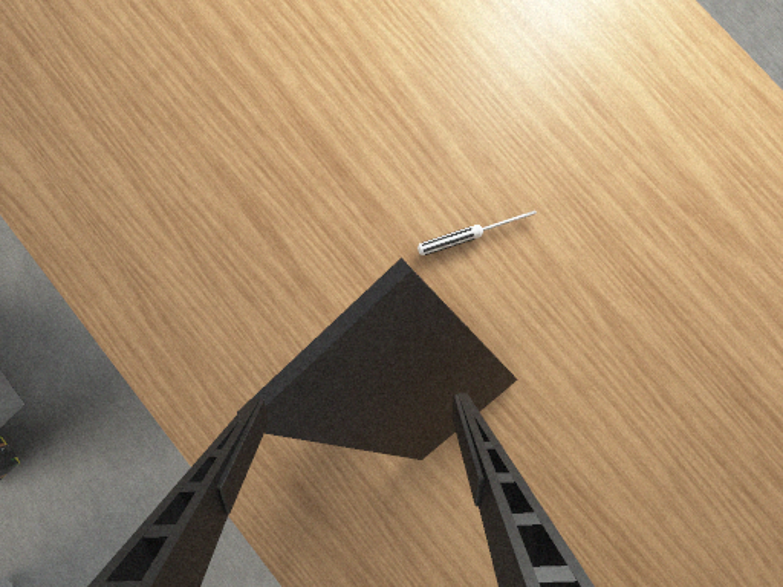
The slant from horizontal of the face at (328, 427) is 50°.
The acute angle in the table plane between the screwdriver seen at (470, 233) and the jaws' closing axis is 16°.
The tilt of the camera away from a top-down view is 7°.
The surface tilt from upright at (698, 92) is 90°.
